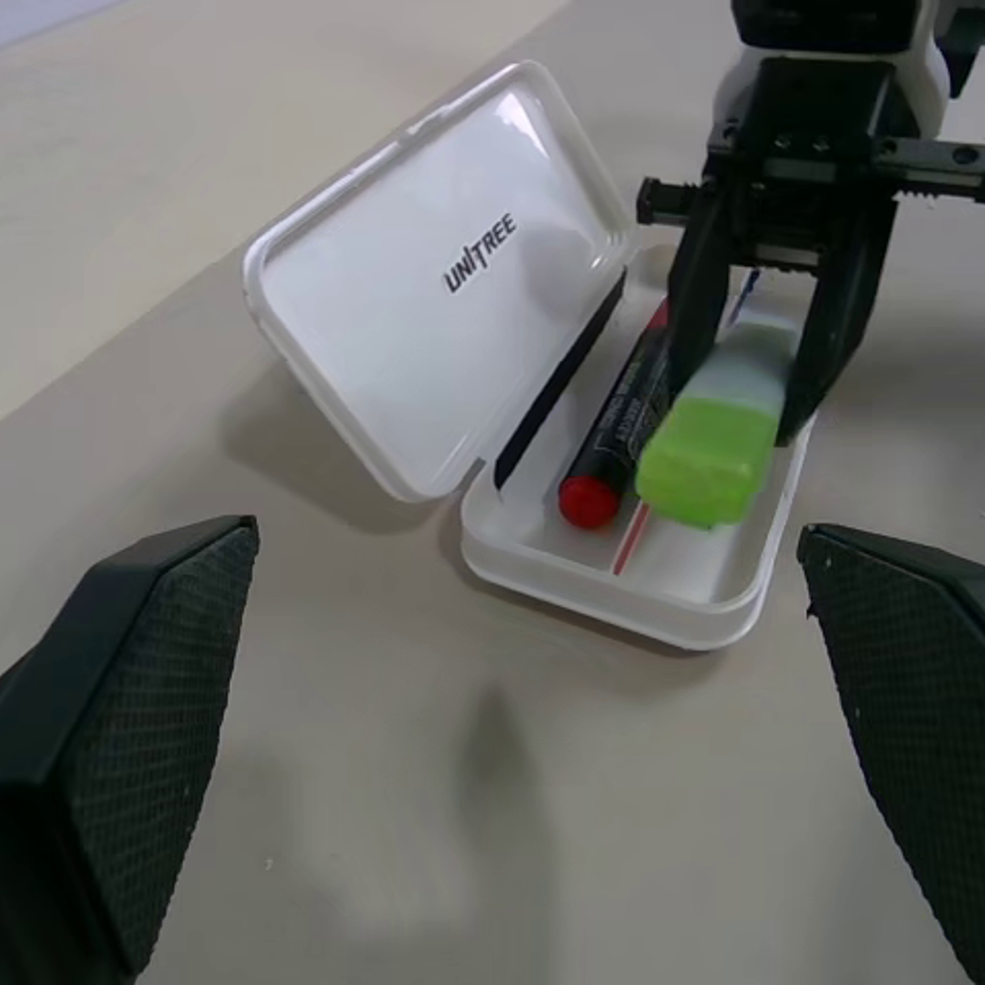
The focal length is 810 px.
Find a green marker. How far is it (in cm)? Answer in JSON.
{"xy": [704, 462], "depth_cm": 18.9}
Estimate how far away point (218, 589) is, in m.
0.089
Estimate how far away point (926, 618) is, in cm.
7.6
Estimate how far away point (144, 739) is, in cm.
6.8
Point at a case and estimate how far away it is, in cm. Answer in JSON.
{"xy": [440, 296], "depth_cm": 25.1}
